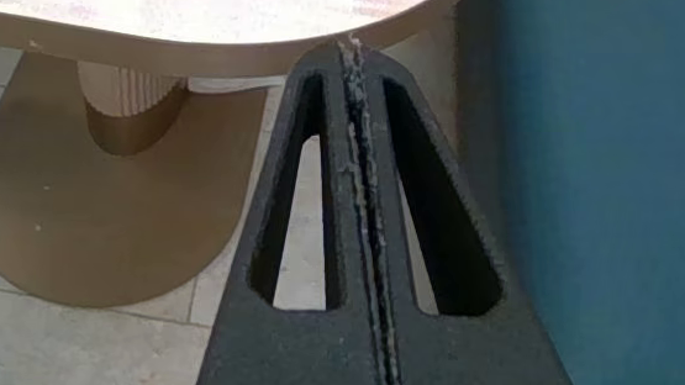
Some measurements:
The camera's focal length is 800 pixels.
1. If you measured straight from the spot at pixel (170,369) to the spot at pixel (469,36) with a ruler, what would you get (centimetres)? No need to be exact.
Approximately 51 centimetres.
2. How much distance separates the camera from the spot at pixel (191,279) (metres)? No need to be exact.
Approximately 0.97 metres.
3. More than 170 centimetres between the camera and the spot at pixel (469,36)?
No.
